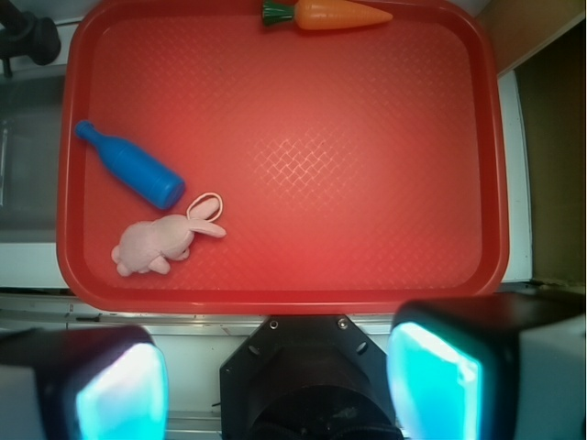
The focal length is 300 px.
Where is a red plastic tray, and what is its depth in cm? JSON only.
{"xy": [349, 148], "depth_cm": 28.6}
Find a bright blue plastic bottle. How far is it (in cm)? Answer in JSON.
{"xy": [139, 170], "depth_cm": 25.1}
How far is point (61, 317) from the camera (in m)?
0.28
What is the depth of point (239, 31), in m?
0.29
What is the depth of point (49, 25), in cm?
27.3
